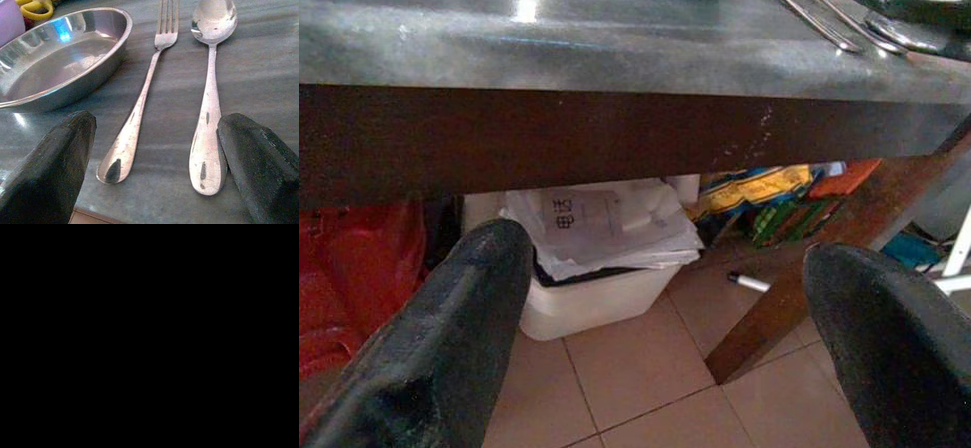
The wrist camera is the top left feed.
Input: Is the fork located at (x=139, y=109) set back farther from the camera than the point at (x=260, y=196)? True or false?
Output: true
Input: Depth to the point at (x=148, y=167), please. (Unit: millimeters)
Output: 104 mm
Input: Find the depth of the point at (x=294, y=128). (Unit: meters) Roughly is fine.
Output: 0.10 m
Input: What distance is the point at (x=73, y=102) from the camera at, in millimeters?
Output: 159 mm
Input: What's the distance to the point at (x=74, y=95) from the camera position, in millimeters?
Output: 148 mm
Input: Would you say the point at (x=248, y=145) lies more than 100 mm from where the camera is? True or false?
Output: false
